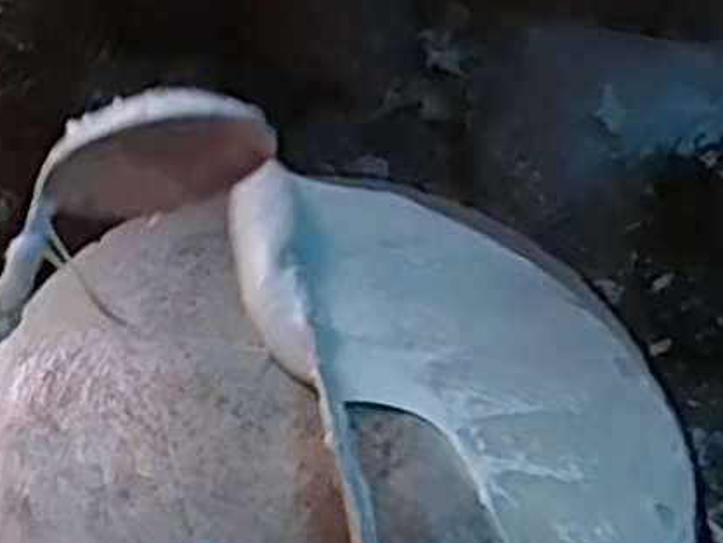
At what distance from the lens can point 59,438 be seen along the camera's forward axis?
22.37 inches

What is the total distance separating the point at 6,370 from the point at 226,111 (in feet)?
0.800

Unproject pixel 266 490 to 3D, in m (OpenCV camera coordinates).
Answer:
(-0.048, 0.108, 0.557)

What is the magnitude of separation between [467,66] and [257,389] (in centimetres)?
55.5

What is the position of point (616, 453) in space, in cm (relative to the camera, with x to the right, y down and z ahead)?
(13.1, 9.5, 59.3)

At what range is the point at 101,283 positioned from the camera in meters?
0.621

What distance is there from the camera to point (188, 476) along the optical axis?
1.825 ft

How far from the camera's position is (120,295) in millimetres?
618

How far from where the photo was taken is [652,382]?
0.629 m

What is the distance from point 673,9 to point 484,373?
558 millimetres

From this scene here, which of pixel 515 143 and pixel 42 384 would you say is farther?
pixel 515 143

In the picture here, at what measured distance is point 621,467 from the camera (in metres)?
0.588

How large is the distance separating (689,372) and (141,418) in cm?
43.6

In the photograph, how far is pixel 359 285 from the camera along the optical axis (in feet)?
2.049

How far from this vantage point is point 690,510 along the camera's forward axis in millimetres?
581

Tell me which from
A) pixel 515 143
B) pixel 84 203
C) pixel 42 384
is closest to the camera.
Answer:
pixel 84 203

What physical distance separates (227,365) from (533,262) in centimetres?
19.3

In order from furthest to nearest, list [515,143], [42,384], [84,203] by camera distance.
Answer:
[515,143], [42,384], [84,203]

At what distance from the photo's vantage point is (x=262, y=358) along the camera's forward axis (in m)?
0.597

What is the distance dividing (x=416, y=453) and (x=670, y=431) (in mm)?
140

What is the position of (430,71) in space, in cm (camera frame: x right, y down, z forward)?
(6.3, -18.5, 107.0)
